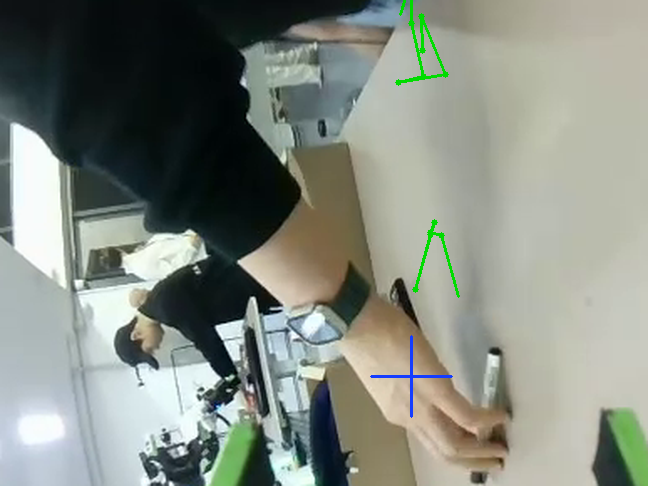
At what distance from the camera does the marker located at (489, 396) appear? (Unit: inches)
Roughly 18.7 inches

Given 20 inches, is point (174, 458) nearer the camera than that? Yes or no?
No

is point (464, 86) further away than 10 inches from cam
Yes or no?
Yes

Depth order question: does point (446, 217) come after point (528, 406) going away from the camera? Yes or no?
Yes

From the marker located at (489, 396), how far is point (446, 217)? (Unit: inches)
Roughly 6.4 inches

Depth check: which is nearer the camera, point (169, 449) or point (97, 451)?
Point (169, 449)

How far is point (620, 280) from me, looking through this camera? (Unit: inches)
Roughly 12.1 inches

